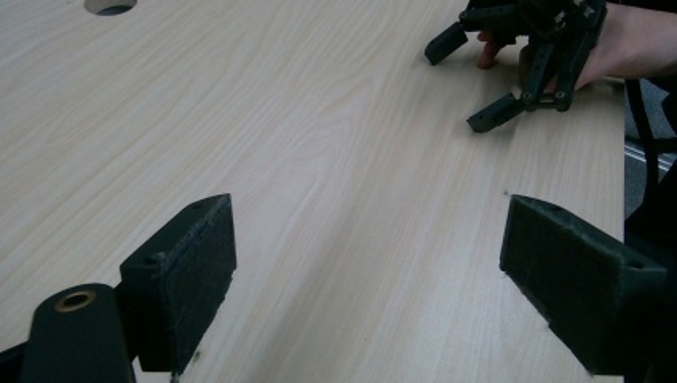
- Depth to the spot at 79,297, please. Answer in cm. A rough figure will do.
- 6 centimeters
- farther from camera: the spot at 355,66 or the spot at 262,153?
- the spot at 355,66
- Order the spot at 629,270 and the spot at 658,61 by distance to the camera: which is closest?
- the spot at 629,270
- What's the 3D distance the spot at 262,153 to the spot at 170,72? Answer in cm. A rough figure will do.
- 13 centimeters
- Where along the depth axis is the spot at 170,72, counting from the camera? Answer in cm. A rough figure will do.
- 31 centimeters
- distance camera the spot at 556,37
Answer in cm. A rough figure will do.
- 26 centimeters
